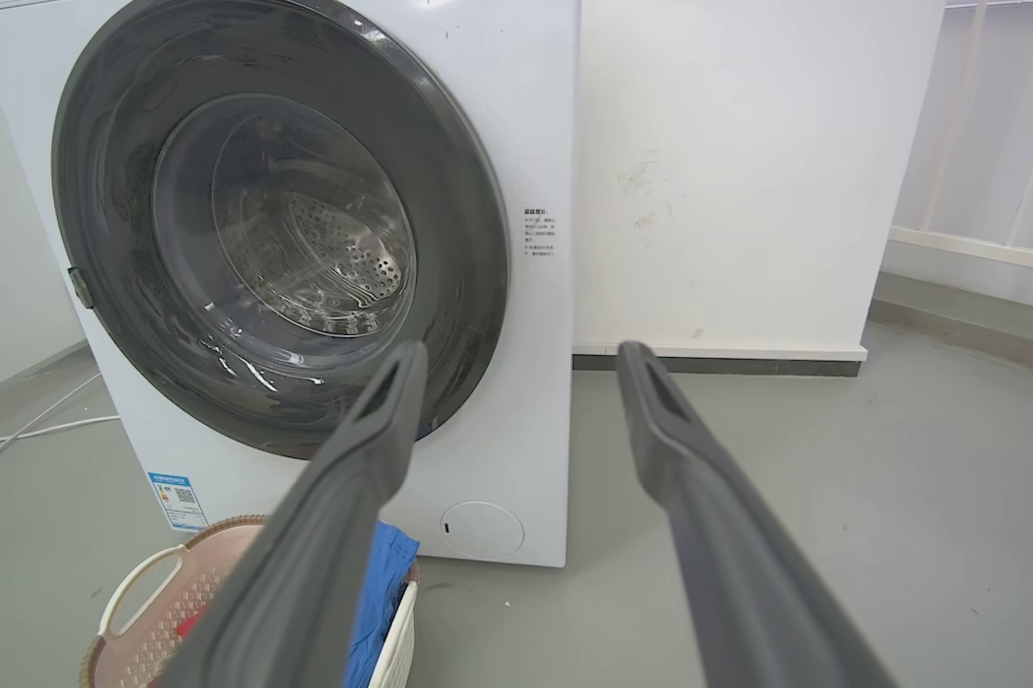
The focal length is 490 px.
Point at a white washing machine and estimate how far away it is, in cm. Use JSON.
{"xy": [295, 139], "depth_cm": 47.9}
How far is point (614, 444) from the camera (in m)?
0.953
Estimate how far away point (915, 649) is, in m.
0.571
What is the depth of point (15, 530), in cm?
79.6
